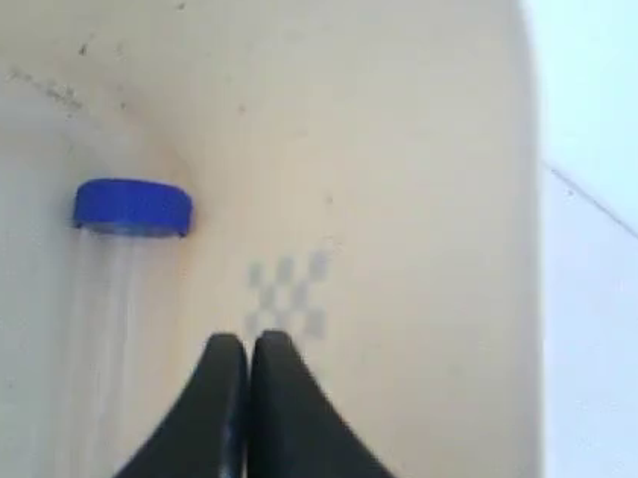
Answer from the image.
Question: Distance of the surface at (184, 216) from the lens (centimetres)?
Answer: 22.0cm

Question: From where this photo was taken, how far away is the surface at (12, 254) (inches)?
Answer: 8.1in

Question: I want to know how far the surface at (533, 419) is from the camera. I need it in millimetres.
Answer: 310mm

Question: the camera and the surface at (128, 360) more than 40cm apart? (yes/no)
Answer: no

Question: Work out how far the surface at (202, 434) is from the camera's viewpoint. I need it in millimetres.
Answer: 86mm

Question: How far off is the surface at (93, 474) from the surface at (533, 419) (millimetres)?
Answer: 177mm

